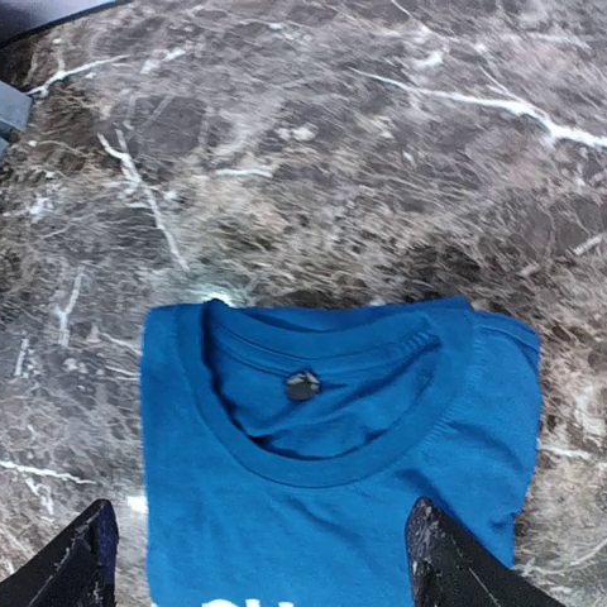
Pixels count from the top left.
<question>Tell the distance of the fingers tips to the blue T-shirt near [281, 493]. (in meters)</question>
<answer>approx. 0.141 m</answer>
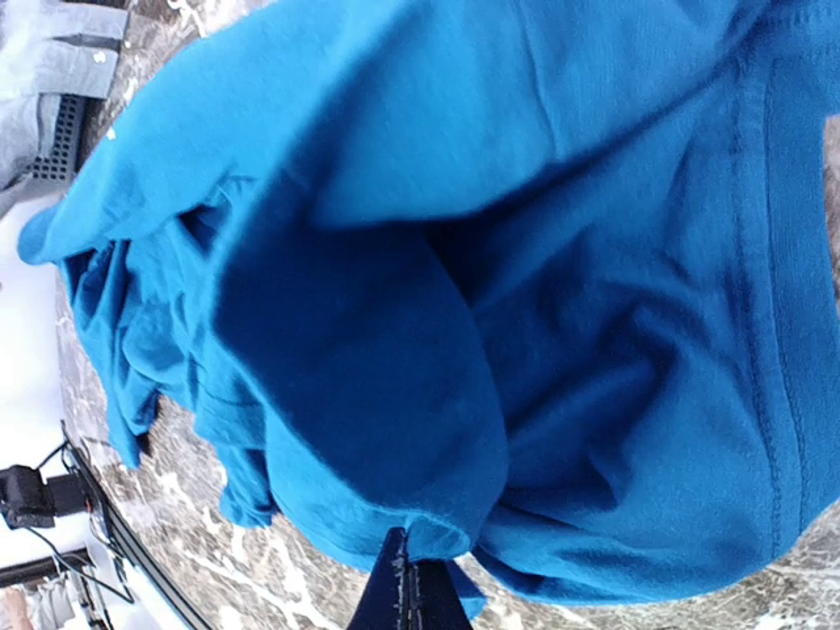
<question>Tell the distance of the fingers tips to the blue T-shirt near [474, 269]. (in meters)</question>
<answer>approx. 0.069 m</answer>
